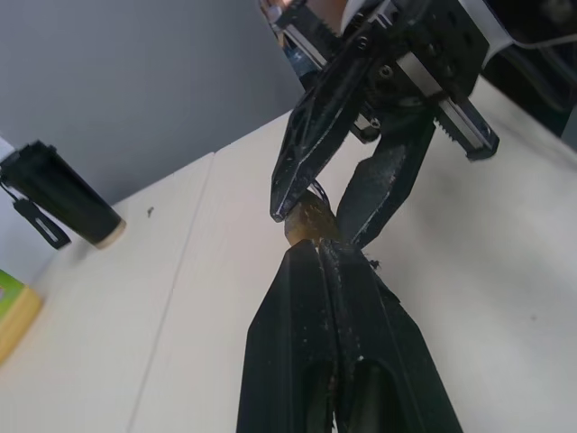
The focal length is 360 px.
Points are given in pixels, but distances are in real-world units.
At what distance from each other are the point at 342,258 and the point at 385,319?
0.017 meters

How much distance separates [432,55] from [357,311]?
0.327 feet

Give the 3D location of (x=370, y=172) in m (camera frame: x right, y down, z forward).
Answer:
(0.032, -0.018, 0.137)

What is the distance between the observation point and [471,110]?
0.130 metres

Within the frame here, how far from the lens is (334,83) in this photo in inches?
5.05

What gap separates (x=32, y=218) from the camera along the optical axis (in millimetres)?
664

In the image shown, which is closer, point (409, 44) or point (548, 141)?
point (409, 44)

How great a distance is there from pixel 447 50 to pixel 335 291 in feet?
0.344

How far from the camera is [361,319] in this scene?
0.205ft

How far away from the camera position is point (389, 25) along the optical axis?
0.404ft

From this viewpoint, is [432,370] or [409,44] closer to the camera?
[432,370]

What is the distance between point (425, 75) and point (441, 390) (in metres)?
0.106

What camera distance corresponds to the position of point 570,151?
0.932 feet

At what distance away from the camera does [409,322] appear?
0.066m

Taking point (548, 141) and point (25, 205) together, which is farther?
point (25, 205)

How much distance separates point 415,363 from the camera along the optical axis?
0.059 metres

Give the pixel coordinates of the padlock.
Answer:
(312,220)

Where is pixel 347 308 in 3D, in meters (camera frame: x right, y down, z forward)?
(0.011, 0.016, 0.064)
